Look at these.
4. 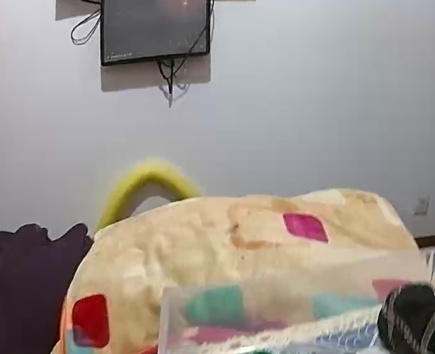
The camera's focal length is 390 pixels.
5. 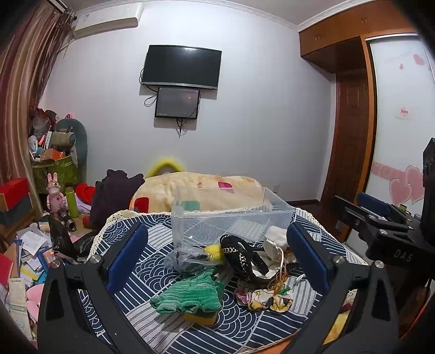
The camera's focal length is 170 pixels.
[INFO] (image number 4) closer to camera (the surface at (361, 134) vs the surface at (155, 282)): surface at (155, 282)
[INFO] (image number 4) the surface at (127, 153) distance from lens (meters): 1.48
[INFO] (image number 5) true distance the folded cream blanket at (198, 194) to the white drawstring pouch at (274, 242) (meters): 0.26
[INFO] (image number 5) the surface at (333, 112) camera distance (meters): 1.85
